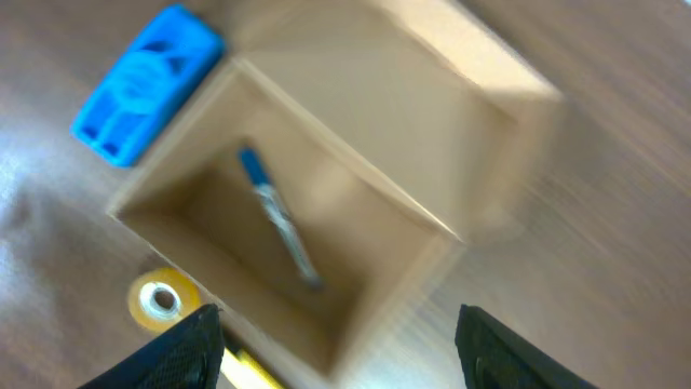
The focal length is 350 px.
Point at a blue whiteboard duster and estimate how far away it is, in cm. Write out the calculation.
Position in the image: (154, 77)
Opposite edges: (95, 150), (200, 20)
Size in pixels = √((200 − 95)² + (150 − 20)²) = 167 px
Physical size ≈ 15.0 cm
Distance from the camera = focal length × physical size ÷ size in pixels = 350 × 15.0 ÷ 167 = 31.4 cm
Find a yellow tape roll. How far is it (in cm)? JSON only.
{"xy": [164, 298], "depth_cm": 32.9}
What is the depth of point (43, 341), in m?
0.328
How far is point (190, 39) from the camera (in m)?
0.313
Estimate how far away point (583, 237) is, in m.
0.344
